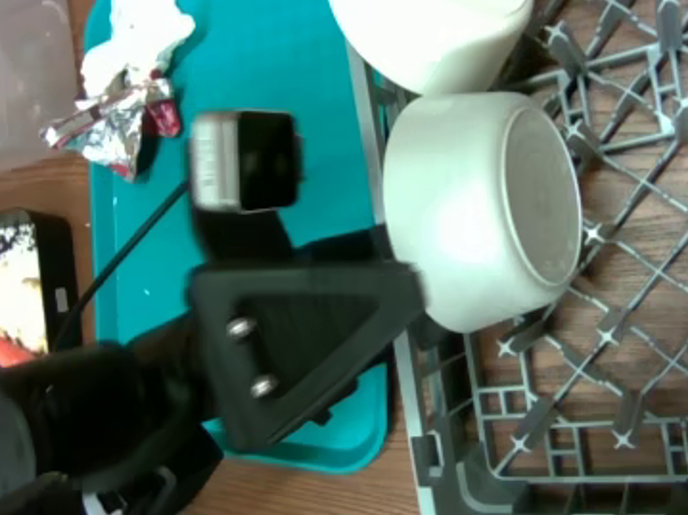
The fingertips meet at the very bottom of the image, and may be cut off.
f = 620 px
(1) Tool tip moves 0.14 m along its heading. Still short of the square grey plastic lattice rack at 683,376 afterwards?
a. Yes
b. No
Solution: a.
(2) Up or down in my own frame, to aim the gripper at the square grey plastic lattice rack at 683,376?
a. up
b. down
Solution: b.
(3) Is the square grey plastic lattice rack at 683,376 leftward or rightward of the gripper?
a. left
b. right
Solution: b.
